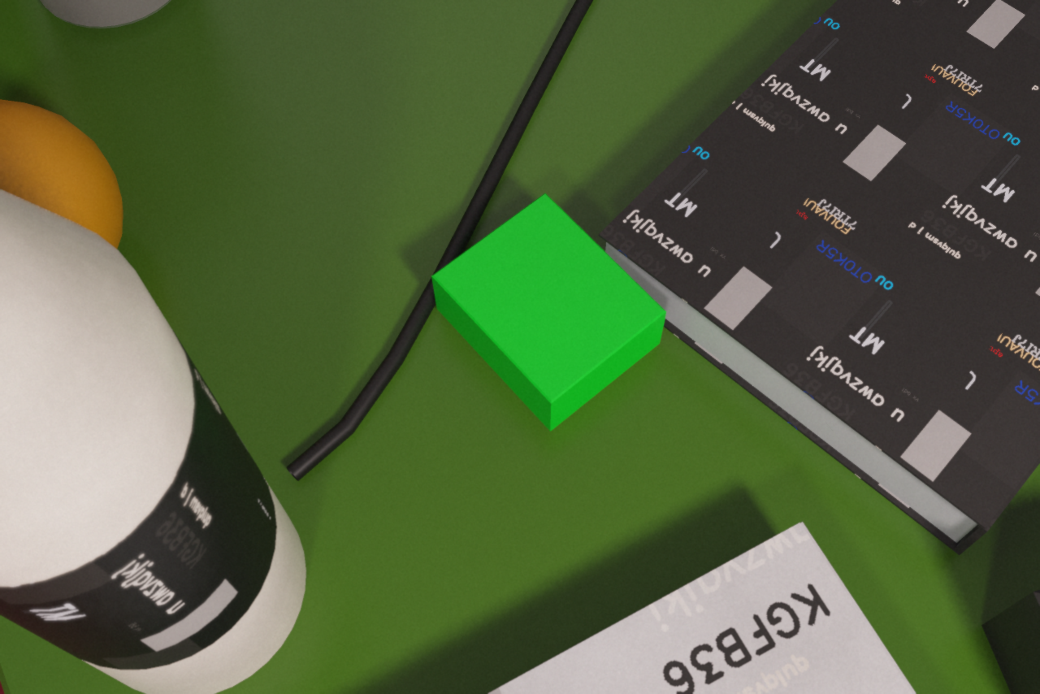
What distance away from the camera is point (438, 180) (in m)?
0.37

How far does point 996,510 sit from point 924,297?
6.1 cm

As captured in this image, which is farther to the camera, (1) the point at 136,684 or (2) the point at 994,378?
(2) the point at 994,378

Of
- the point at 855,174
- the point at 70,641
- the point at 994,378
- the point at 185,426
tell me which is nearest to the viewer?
the point at 185,426

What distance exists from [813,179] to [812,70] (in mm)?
39

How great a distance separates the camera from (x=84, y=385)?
0.18 m

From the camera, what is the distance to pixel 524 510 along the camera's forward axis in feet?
1.06

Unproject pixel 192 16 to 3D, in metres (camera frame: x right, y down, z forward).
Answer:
(-0.110, -0.111, 0.400)

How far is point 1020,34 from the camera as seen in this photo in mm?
363

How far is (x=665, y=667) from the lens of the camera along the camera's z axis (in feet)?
0.92

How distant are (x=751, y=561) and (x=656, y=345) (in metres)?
0.08

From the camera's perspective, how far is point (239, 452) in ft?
0.82

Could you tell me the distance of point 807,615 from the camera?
286 millimetres

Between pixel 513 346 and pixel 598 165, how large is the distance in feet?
0.26

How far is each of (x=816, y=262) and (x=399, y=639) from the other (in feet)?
0.50

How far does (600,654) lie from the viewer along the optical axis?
28.3 cm

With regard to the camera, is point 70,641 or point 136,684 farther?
point 136,684

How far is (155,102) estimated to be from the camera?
0.38 m

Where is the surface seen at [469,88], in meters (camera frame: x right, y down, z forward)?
(-0.016, -0.084, 0.385)

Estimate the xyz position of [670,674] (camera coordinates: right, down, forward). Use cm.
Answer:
(3.6, 7.7, 28.0)

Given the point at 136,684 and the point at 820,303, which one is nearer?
the point at 136,684

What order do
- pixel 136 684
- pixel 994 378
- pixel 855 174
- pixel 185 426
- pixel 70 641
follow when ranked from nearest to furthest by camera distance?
pixel 185 426 → pixel 70 641 → pixel 136 684 → pixel 994 378 → pixel 855 174

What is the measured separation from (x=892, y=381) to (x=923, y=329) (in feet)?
0.06
